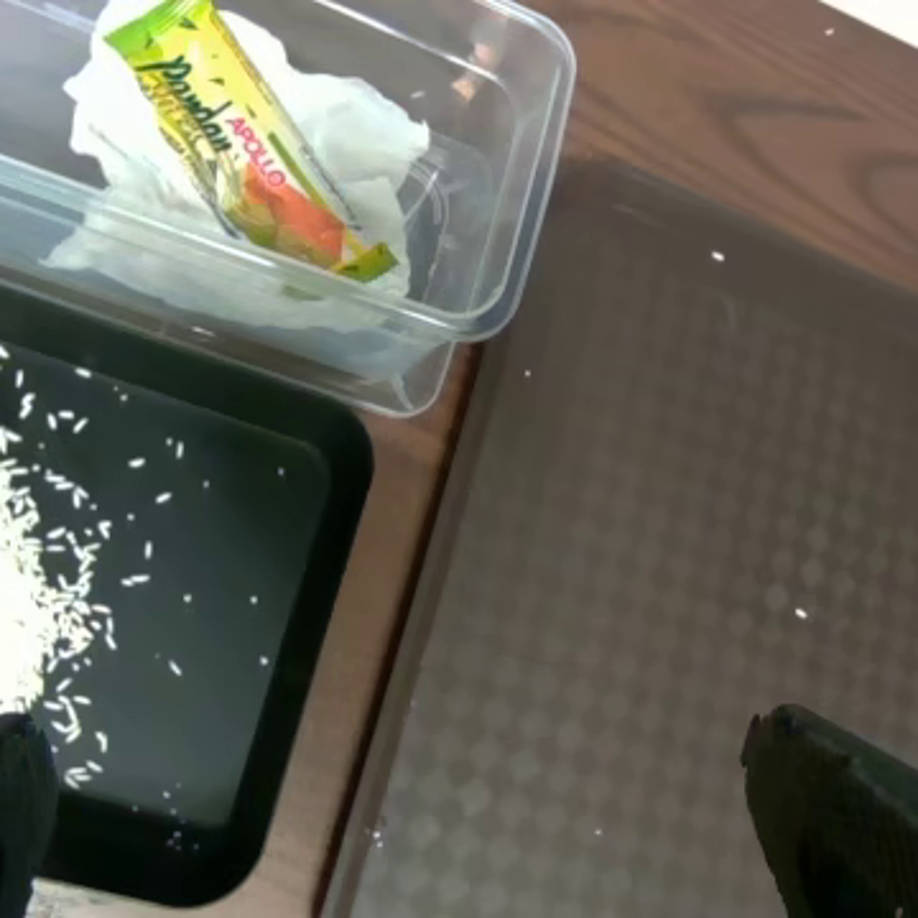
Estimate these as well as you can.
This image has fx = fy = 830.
Q1. Are my finger tips less than 0.67m off from the wrapper near x=240, y=141? Reply YES or NO.
A1. YES

Q2. By how much, and which way, is the black tray near x=210, y=534 off to the side of the gripper? (in m)
A2. 0.075m to the left, roughly.

Q3. Would moving the gripper 0.1m in its pointing direction leave it still before the black tray near x=210, y=534? Reply YES or NO.
A3. YES

